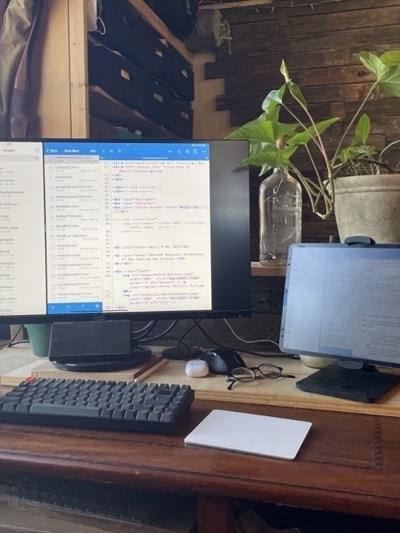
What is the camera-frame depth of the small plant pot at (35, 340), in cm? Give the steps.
Edges: (38, 323), (38, 357)
Real size across the line of sight ~ 7.7 cm
Size in the image = 357 - 323 = 34 px
Focal length ~ 480 px
Depth = focal length * real size / size in the image = 480 * 7.7 / 34 = 108.7 cm
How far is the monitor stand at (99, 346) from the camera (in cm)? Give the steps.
Edges: (48, 352), (150, 352)
Real size across the line of sight ~ 20.9 cm
Size in the image = 150 - 48 = 102 px
Depth = focal length * real size / size in the image = 480 * 20.9 / 102 = 98.4 cm
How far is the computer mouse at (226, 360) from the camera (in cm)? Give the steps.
Edges: (202, 359), (242, 359)
Real size across the line of sight ~ 8.4 cm
Size in the image = 242 - 202 = 40 px
Depth = focal length * real size / size in the image = 480 * 8.4 / 40 = 100.8 cm
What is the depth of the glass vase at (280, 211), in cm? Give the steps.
Edges: (280, 169), (280, 265)
Real size across the line of sight ~ 26.2 cm
Size in the image = 265 - 169 = 96 px
Depth = focal length * real size / size in the image = 480 * 26.2 / 96 = 131.0 cm
